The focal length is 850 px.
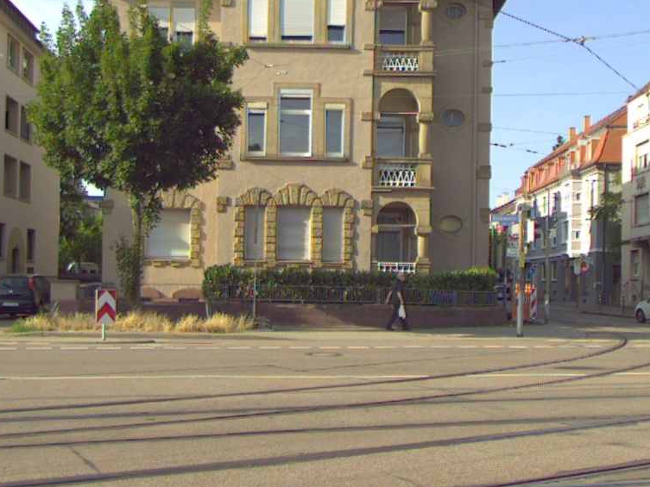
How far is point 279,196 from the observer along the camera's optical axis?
30.6 metres

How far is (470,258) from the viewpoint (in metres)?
31.0

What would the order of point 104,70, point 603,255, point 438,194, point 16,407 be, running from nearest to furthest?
point 16,407, point 104,70, point 438,194, point 603,255

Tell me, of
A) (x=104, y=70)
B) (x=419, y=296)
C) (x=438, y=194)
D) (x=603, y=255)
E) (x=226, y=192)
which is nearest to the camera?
(x=104, y=70)

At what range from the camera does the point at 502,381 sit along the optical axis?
11812 millimetres

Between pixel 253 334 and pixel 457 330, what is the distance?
5643mm

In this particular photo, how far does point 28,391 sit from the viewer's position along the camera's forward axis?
9590mm

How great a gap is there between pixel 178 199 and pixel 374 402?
2376cm

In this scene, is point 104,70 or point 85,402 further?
point 104,70

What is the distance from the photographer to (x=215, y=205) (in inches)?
1198

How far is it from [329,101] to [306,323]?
1003 cm

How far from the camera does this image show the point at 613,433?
26.5ft

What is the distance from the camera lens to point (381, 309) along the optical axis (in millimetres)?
26500

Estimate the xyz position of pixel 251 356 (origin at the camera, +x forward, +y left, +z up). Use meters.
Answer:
(14.04, 1.24, -1.81)

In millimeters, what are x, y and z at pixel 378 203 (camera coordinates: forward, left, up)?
(32843, -1997, 1464)

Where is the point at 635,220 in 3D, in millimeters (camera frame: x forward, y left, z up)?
(57367, -20175, 1427)

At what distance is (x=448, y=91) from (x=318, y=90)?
5.42 metres

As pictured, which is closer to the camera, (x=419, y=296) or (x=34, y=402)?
(x=34, y=402)

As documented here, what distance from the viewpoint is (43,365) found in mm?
12109

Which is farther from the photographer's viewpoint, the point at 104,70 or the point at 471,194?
the point at 471,194

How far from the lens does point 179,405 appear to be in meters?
9.13

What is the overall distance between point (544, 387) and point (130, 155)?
45.9ft

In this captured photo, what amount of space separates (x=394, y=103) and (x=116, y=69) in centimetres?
1300
